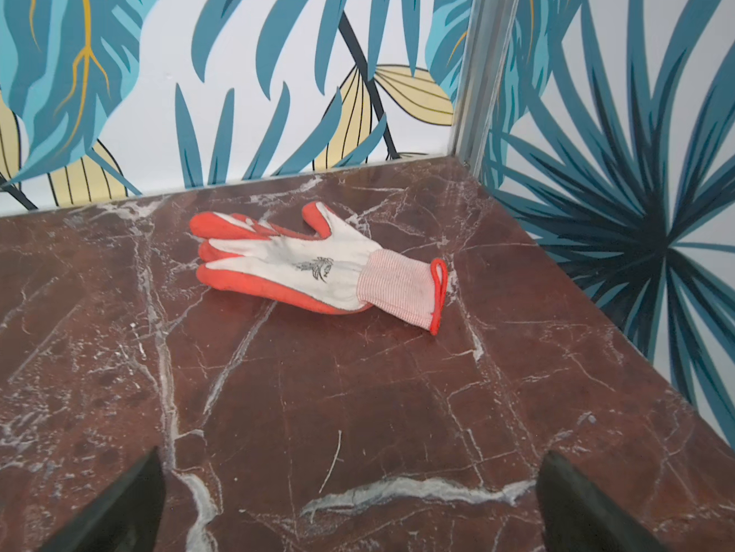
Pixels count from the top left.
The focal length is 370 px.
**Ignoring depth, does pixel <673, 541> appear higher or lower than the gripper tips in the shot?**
In the shot, pixel <673, 541> appears lower than the gripper tips.

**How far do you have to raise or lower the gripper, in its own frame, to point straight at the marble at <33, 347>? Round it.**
The gripper should go 9cm down.

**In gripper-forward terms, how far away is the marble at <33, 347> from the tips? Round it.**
15cm from the fingertips.

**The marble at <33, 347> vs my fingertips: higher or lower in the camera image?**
In the camera image, the marble at <33, 347> appears higher than the fingertips.

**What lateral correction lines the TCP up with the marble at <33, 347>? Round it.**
My estimate is 23cm left.

